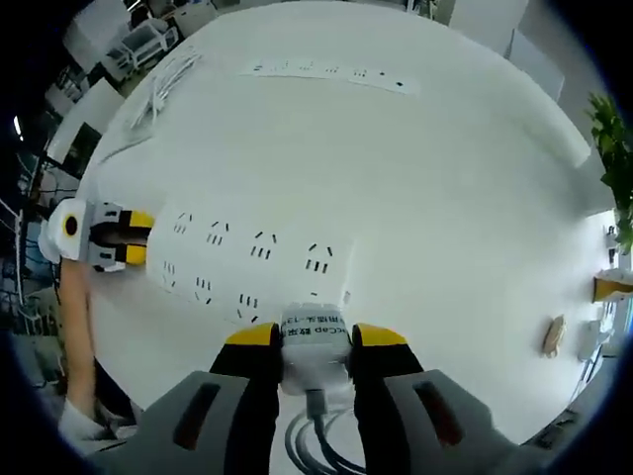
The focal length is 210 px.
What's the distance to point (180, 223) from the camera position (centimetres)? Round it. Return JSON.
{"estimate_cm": 18}

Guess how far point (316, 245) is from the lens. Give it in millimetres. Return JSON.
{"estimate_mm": 165}

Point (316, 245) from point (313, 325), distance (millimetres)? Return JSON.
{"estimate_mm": 73}

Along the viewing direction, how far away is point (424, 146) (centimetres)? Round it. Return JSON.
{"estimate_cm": 21}

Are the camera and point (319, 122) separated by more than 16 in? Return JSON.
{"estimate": false}

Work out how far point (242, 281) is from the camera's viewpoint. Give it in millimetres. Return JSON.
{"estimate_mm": 160}

